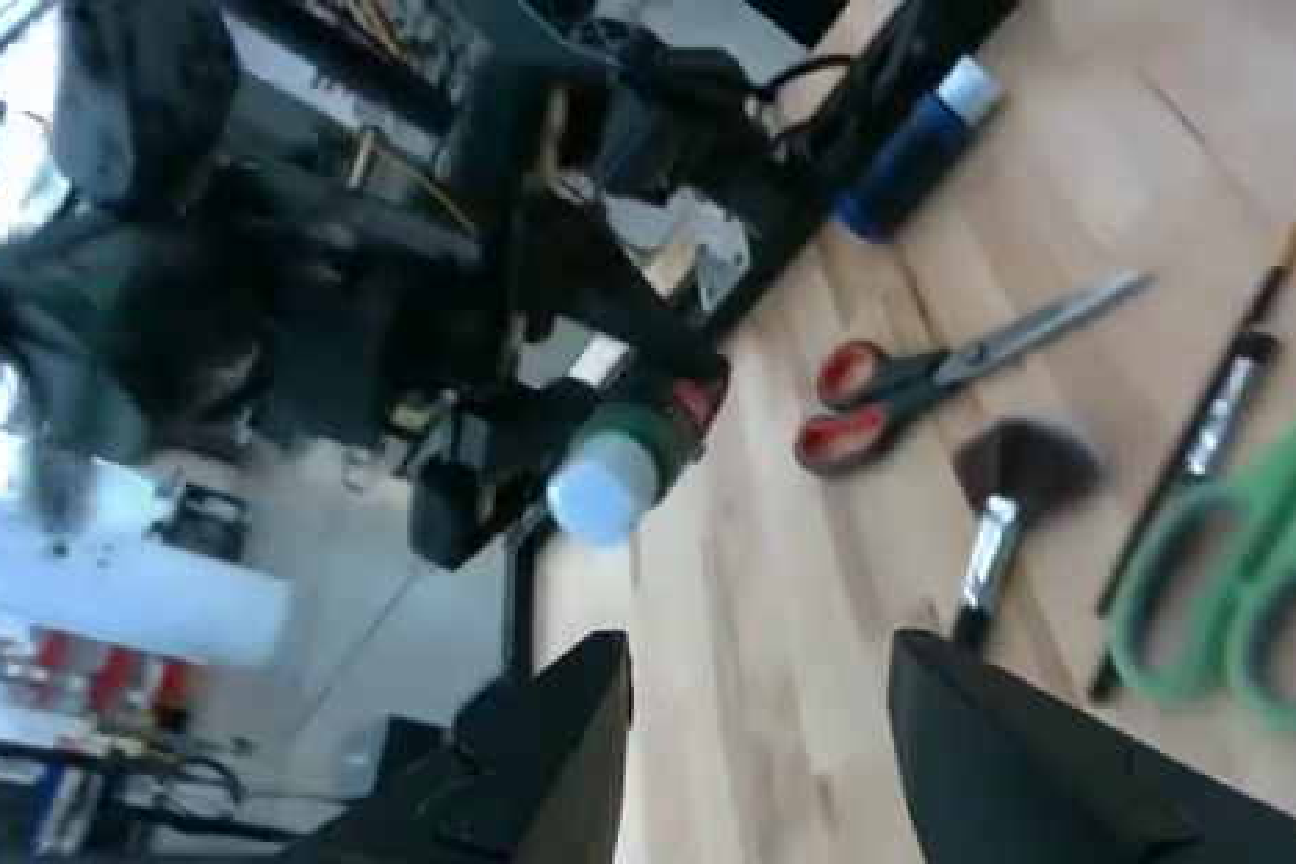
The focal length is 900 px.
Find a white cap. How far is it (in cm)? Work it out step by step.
Location: (602, 494)
Opposite edges: (568, 530), (641, 447)
Size in pixels = sqrt((641 - 568)^2 + (530 - 447)^2) = 111 px
Physical size: about 3.2 cm
Distance = focal length * physical size / size in pixels = 900 * 3.2 / 111 = 25.9 cm
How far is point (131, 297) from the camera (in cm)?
25.9
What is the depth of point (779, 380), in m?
0.539
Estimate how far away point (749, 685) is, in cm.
46.1
